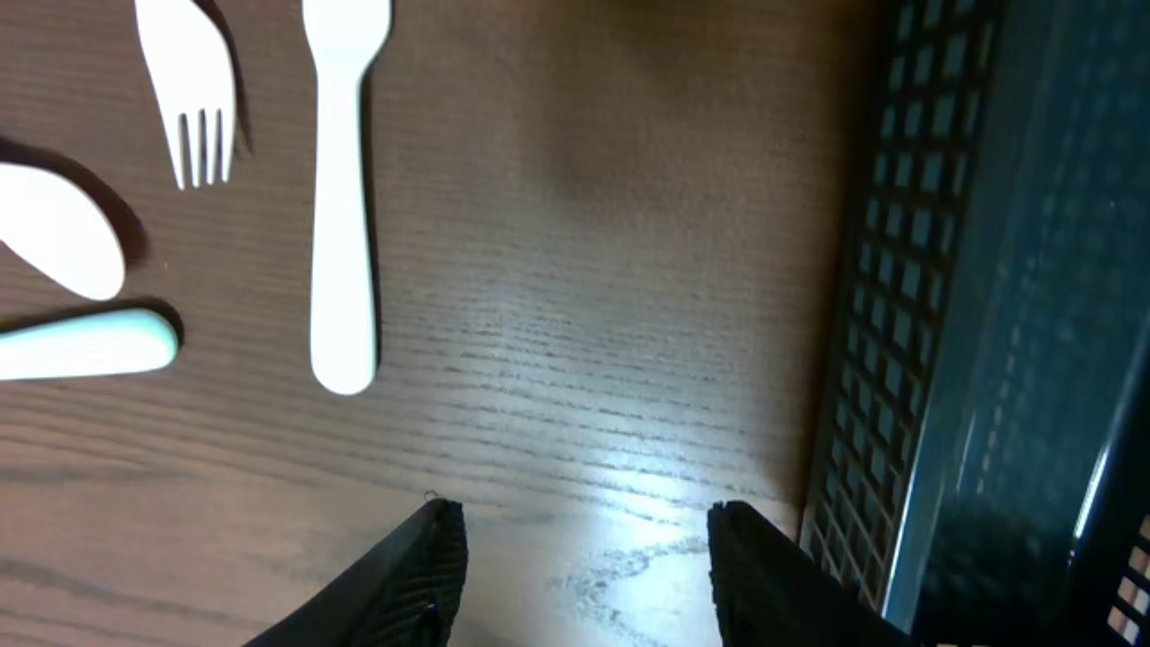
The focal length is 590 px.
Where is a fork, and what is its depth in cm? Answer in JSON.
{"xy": [189, 72], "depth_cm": 17.6}
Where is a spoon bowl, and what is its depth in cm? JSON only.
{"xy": [65, 234], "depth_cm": 18.8}
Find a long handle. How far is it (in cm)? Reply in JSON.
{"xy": [342, 198], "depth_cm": 18.5}
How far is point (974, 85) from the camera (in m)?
0.107
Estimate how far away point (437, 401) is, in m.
0.210
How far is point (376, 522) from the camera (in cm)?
22.6
